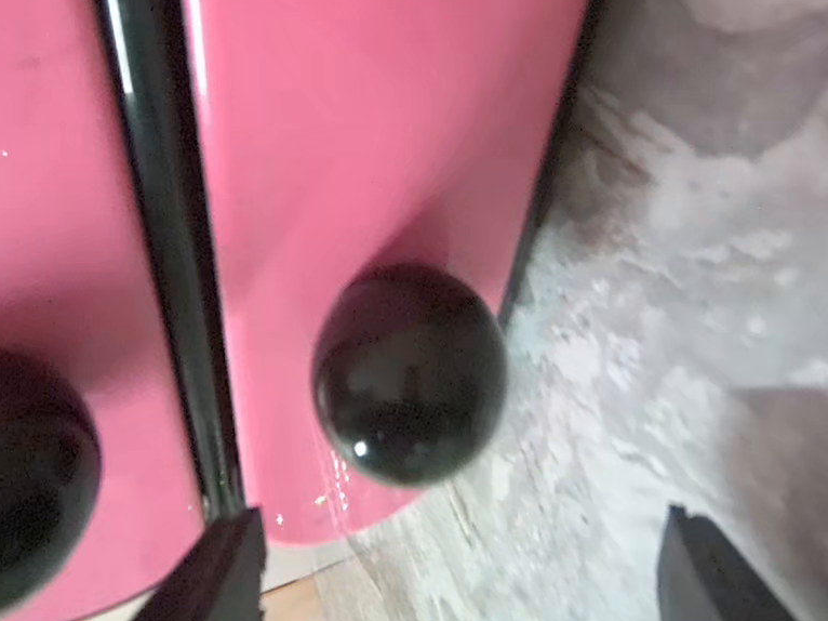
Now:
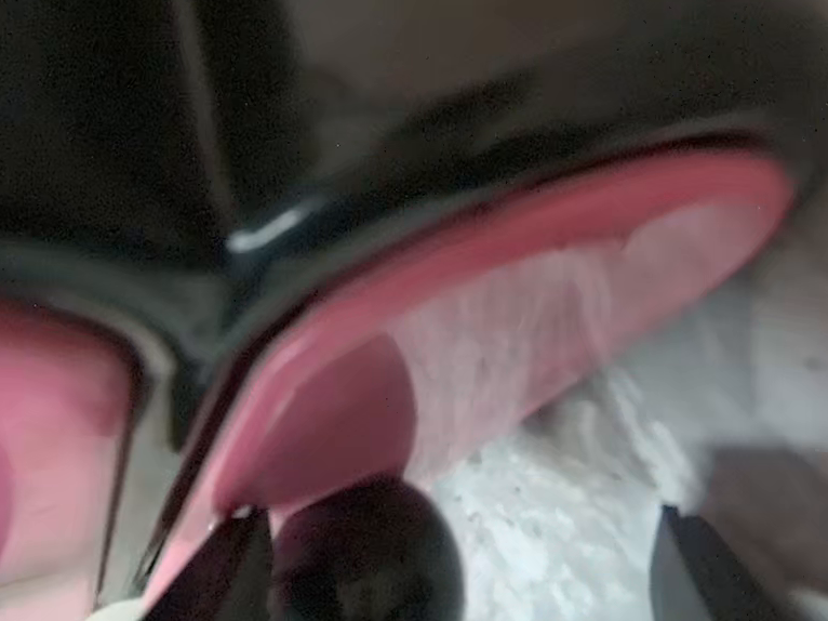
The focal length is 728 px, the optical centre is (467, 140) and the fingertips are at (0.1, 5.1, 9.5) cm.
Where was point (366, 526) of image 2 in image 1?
[387, 296]
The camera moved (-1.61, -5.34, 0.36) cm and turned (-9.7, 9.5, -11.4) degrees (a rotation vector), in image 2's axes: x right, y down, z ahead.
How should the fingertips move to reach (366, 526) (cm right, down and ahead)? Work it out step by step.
In image 1: (387, 296)
Lens distortion: small
Without the rotation = (387, 296) rotated by (9.7, -9.5, 11.4) degrees = (247, 143)
Disparity in y = 143 - 526 = -383 px
Pixels from centre = 143 - 140 = 3 px
Depth = (focal length · move down - pixels from centre · move ahead) / disparity = (728 · (-5.34) - 3 · 0.36) / (-383) = (-3887.52 - 1.08) / (-383) = -3888.6 / (-383) = 10.2 cm
Right of the camera ≈ -1.4 cm
Down from the camera ≈ 5.0 cm
Offset = (right, down, depth) - fingertips = (-1.4, 5.0, 10.2) - (0.1, 5.1, 9.5) = (-1.5, -0.1, 0.7) cm
Between the fingers? maybe
